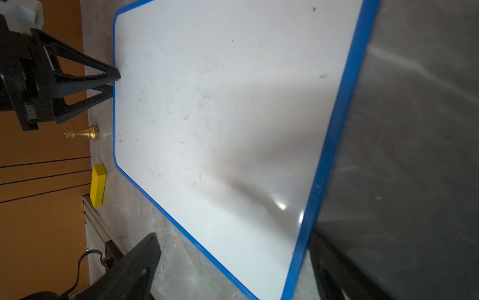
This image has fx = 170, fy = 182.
Question: up or down in the cam view to aim at the whiteboard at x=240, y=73
Answer: up

